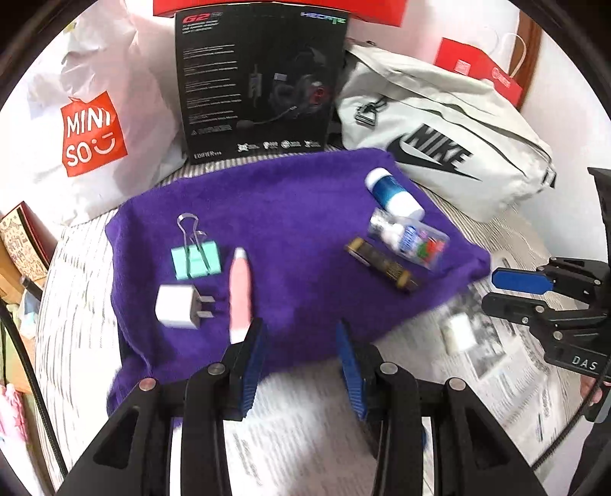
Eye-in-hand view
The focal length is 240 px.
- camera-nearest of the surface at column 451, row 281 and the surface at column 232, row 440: the surface at column 232, row 440
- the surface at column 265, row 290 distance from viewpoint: 19.0 centimeters
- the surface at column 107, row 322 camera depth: 15.8 centimeters
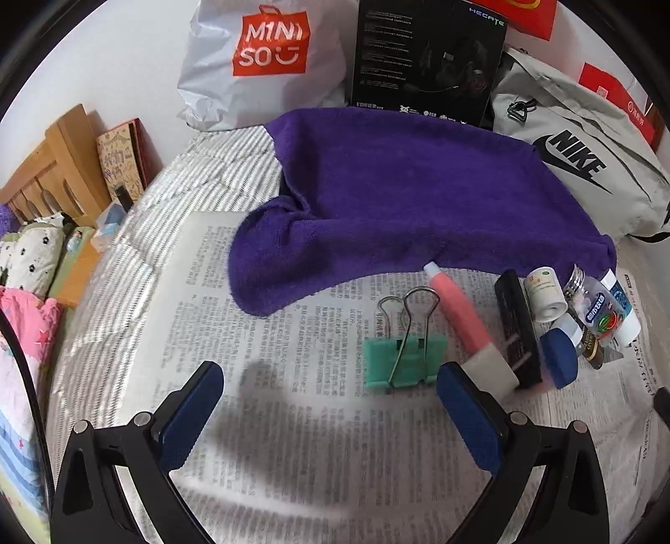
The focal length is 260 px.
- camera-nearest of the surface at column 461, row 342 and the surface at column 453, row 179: the surface at column 461, row 342
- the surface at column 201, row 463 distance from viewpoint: 9.5 centimeters
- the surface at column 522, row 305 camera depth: 12.9 centimeters
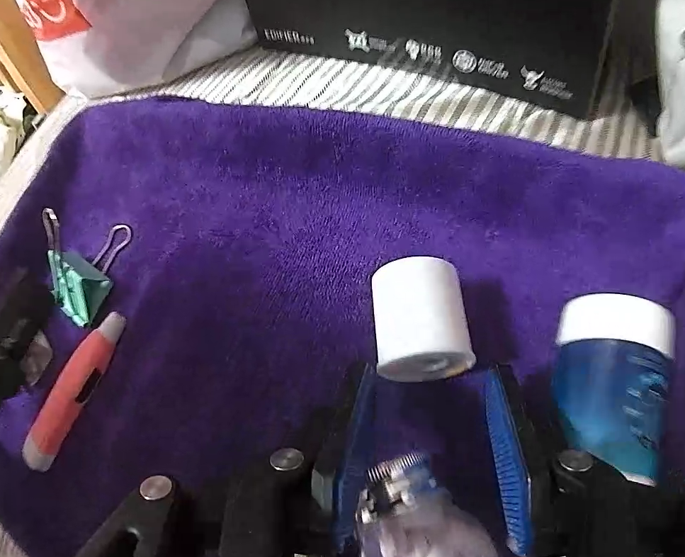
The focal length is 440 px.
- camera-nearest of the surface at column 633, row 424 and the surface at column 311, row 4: the surface at column 633, row 424
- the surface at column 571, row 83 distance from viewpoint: 16.4 centimeters
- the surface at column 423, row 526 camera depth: 9.1 centimeters
